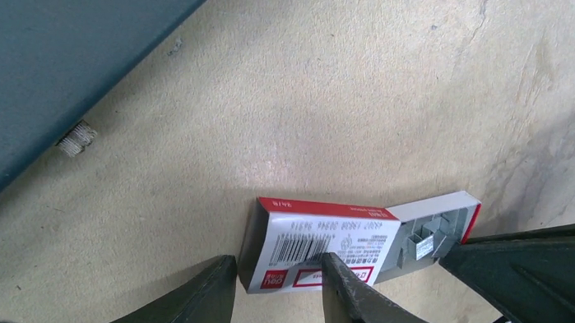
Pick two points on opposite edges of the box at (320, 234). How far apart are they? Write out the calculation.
Physical span ≈ 3.9 cm
Edges: (315, 289), (323, 203)
Span in the image = sqrt((323 - 315)^2 + (289 - 203)^2) = 86 px
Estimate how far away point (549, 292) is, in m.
0.169
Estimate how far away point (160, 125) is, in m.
0.122
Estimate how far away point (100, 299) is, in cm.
13.1
